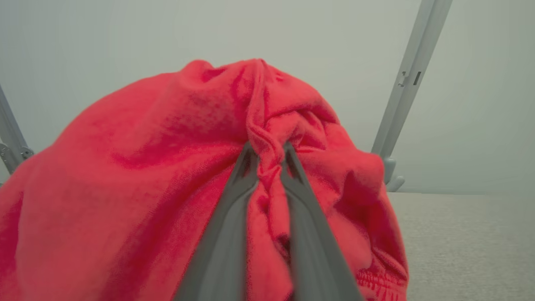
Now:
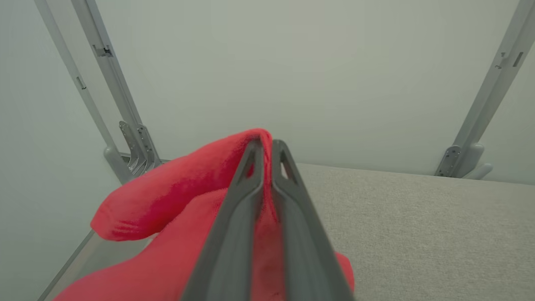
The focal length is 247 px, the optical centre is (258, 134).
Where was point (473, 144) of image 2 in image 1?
[386, 159]
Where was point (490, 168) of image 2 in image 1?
[402, 181]
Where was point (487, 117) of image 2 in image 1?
[396, 132]
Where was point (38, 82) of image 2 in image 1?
out of view
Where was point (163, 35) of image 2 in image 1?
[52, 38]
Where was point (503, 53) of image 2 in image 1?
[404, 72]
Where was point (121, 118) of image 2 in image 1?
[0, 140]
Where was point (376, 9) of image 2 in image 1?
[288, 25]
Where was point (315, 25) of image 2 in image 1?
[228, 37]
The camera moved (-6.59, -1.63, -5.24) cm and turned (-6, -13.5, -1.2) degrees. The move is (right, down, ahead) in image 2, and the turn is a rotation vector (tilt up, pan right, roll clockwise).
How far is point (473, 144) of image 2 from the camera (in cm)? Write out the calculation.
In image 1: (386, 159)
Lens distortion: too large to triangulate
Estimated depth ≈ 66.2 cm
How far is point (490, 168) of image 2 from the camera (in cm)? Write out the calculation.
In image 1: (402, 181)
Lens distortion: too large to triangulate
Estimated depth ≈ 67.3 cm
